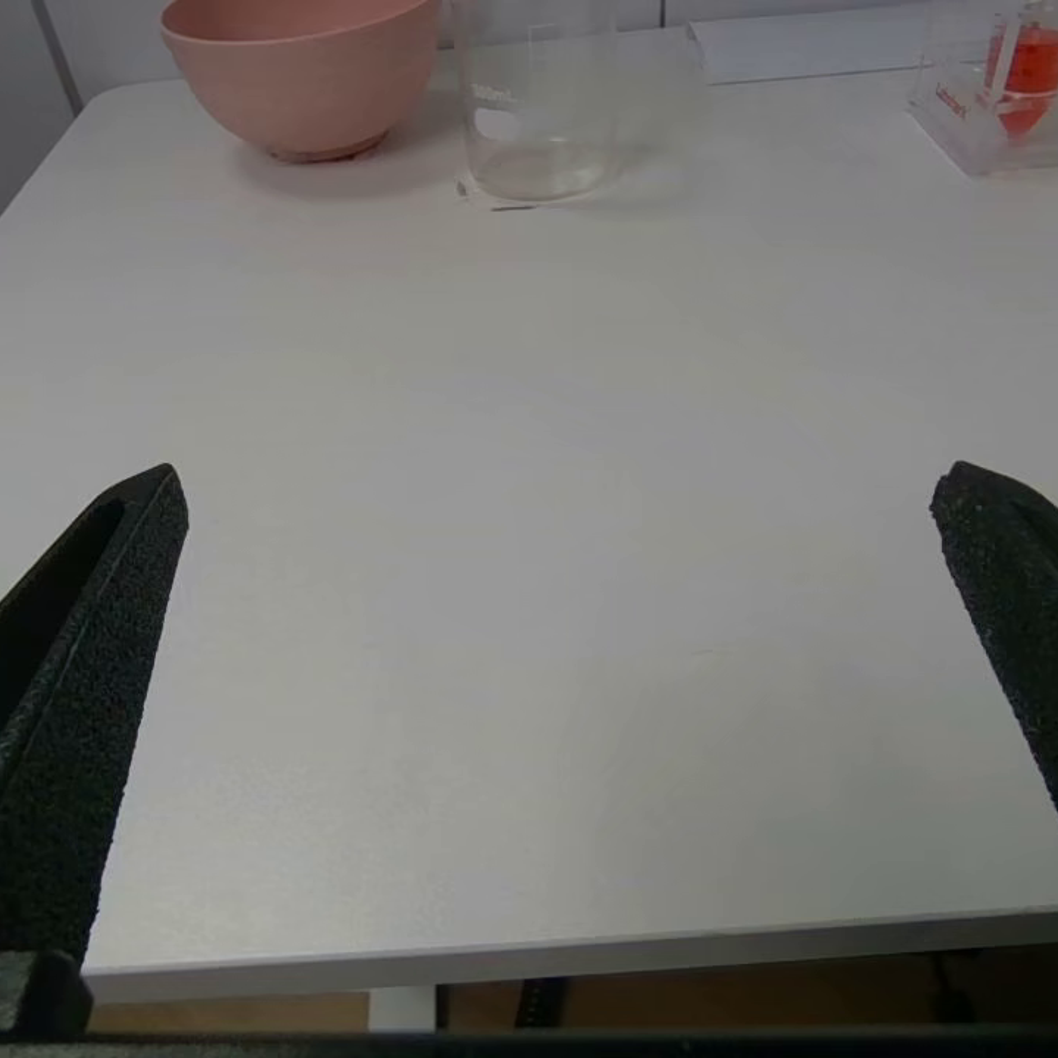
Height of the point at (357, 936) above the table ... 0.000 meters
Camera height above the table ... 0.219 meters
